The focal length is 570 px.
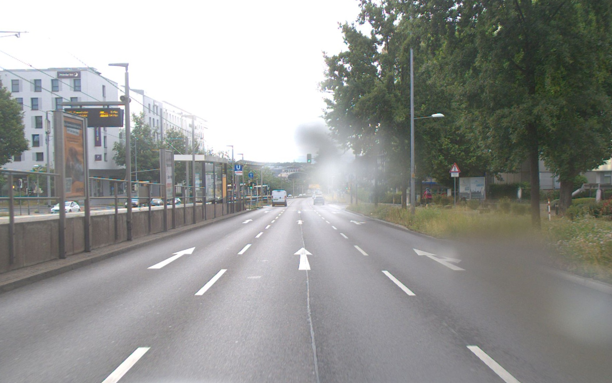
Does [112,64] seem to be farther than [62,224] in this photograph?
Yes

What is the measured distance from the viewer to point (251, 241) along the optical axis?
733 inches

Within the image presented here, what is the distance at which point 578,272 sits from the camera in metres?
10.5

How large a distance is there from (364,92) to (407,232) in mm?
12156

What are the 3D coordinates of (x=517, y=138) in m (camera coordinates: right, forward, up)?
(5.17, 13.87, 1.23)

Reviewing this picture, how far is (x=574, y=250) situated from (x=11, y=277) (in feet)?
34.1

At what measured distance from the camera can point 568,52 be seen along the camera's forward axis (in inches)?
532

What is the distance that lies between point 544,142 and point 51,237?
1267cm

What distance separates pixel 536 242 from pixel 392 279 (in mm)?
5812

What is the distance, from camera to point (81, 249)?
13.5 meters

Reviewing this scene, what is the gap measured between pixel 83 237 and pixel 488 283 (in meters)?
9.27

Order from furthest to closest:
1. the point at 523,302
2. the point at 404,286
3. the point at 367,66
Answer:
the point at 367,66
the point at 404,286
the point at 523,302

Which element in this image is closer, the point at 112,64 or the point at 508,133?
the point at 508,133

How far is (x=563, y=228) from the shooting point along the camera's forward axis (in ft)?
45.1

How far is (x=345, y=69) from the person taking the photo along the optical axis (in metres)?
35.0

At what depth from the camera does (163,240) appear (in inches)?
753

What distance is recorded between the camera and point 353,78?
32982 millimetres

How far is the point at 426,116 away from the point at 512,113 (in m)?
19.7

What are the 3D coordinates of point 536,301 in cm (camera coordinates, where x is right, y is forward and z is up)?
(342, 845, -155)

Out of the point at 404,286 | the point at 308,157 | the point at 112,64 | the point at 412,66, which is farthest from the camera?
the point at 308,157

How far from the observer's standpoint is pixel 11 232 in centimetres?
1022

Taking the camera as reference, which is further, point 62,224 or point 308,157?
point 308,157

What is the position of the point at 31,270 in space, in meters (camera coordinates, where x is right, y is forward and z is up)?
(-5.03, 10.58, -1.37)
